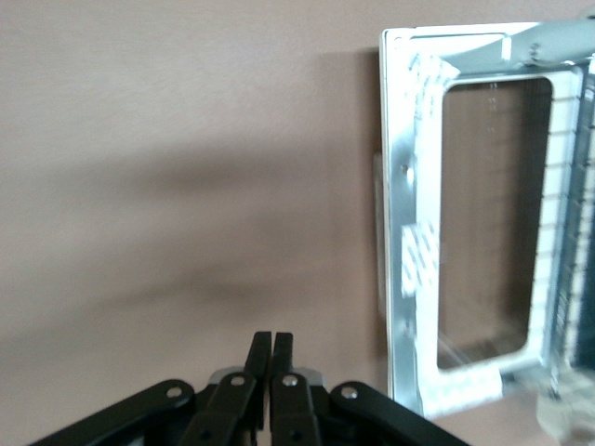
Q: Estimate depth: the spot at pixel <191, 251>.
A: Approx. 249 millimetres
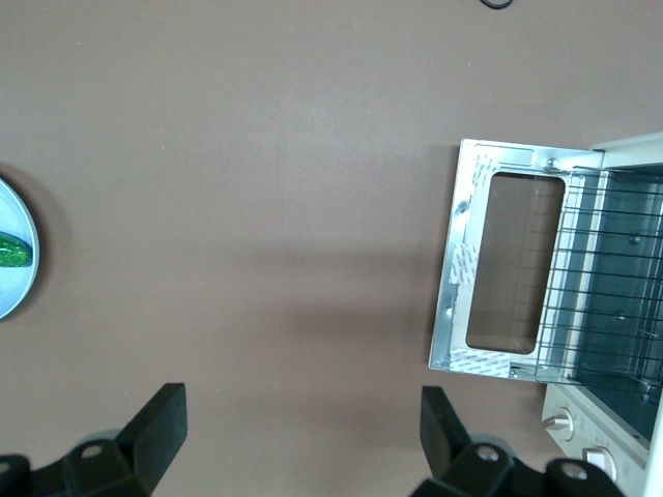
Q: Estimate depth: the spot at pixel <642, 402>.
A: Approx. 456 millimetres
